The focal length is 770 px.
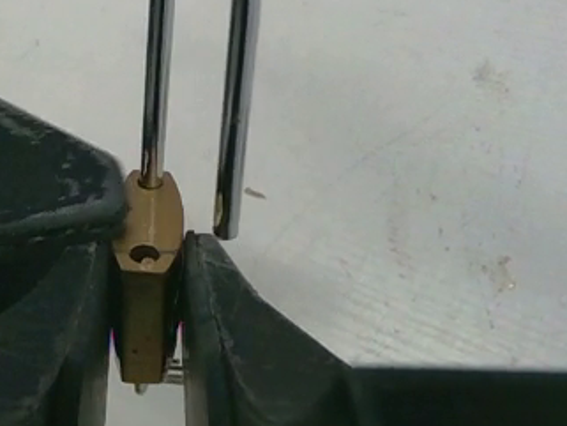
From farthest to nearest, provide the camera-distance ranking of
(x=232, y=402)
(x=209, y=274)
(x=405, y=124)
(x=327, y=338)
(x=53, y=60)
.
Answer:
(x=53, y=60), (x=405, y=124), (x=327, y=338), (x=209, y=274), (x=232, y=402)

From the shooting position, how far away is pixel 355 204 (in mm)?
391

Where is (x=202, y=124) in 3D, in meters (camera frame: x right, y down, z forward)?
(-0.047, -0.050, 0.434)

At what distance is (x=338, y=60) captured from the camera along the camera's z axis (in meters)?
0.421

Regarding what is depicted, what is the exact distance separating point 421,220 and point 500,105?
0.068 m

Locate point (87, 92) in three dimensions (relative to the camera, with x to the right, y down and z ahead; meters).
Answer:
(-0.123, -0.076, 0.468)

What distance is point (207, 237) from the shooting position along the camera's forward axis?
0.139 m

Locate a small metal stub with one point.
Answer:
(170, 373)

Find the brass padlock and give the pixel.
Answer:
(149, 235)

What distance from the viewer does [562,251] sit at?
1.165 feet

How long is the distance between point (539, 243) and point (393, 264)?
0.064m

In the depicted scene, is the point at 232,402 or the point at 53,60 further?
the point at 53,60

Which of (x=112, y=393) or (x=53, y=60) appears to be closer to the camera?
(x=112, y=393)

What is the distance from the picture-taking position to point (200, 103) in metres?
0.440

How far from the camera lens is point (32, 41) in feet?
1.638

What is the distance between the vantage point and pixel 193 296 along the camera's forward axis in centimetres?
11.1

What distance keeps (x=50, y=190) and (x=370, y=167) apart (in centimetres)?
28.2

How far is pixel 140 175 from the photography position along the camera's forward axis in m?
0.138

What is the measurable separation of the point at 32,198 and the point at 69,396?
0.057 meters
